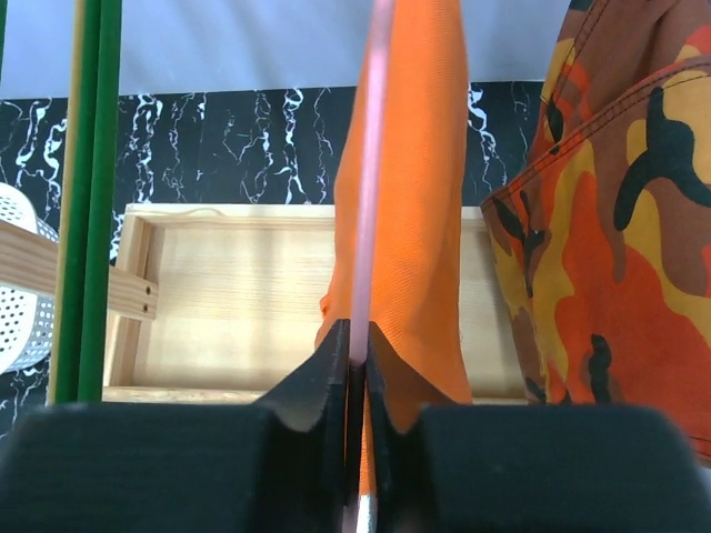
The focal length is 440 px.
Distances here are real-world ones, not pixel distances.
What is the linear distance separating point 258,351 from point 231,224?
16.4 cm

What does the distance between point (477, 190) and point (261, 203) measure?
11.31 inches

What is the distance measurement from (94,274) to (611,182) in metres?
0.27

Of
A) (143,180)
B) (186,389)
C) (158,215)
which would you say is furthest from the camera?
(143,180)

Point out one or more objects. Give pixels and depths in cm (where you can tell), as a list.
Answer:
- pink hanger (372,167)
- trousers (417,222)
- camouflage garment (622,222): 23.7 cm

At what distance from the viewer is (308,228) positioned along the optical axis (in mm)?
556

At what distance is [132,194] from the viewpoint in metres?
0.59

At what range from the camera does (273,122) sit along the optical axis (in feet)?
2.01

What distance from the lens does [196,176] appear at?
23.50 inches

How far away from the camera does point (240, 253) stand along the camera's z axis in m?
0.56

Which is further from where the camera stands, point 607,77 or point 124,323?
point 124,323

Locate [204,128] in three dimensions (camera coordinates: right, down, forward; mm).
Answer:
(-220, -203, 614)

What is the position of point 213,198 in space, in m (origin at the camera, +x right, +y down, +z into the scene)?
(-0.198, -0.099, 0.588)

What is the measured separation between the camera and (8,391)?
0.54 metres

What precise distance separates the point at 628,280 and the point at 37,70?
0.73 meters

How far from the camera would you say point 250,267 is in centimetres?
55.7

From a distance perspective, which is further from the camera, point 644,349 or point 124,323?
point 124,323

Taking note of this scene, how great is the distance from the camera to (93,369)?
18.5cm
